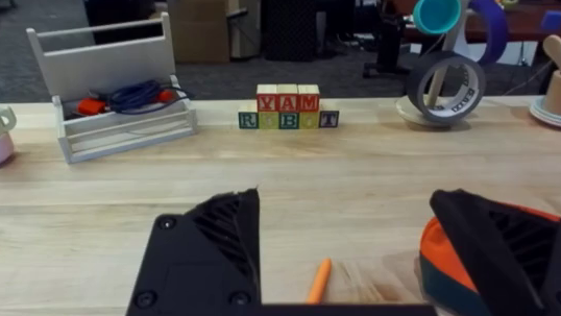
the camera and the point at column 296, row 69 more than 1.5 m apart? True or false?

true

For the slim orange pen at column 318, row 282 and the point at column 294, row 62, whose distance to the camera is larger?

point at column 294, row 62

closest to cam between the point at column 128, row 215 and the point at column 221, row 38?

point at column 128, row 215

